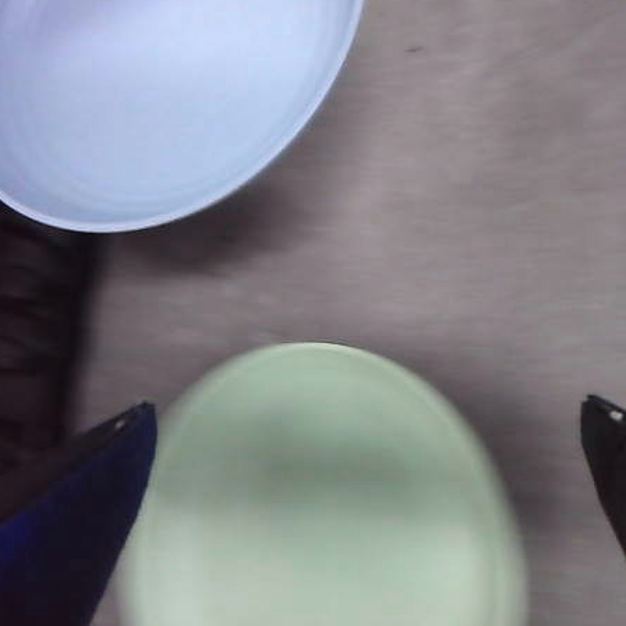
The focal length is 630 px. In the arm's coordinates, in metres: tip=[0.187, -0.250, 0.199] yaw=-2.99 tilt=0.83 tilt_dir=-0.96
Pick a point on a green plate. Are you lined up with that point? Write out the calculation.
Green plate: pixel (325, 492)
Where the gripper would land if lowered straight down: (562, 494)
Error right in the image: about -0.114 m
Error up in the image: about 0.003 m
Image right, in the arm's axes = (cos(yaw), sin(yaw)) = (cos(-2.99), sin(-2.99)) = (-0.989, -0.151)
Image up, in the arm's axes = (-sin(yaw), cos(yaw)) = (0.151, -0.989)
Move = error right * image right + error up * image up = -0.114 * (-0.989, -0.151) + 0.003 * (0.151, -0.989) = (0.113, 0.014) m
Goal = tip + move = (0.187, -0.250) + (0.113, 0.014) = (0.300, -0.236) m
Length of the move = sqrt(0.113^2 + 0.014^2) = 0.114 m
Lined up (within 0.02 m)? 0.114 >= 0.02, so no
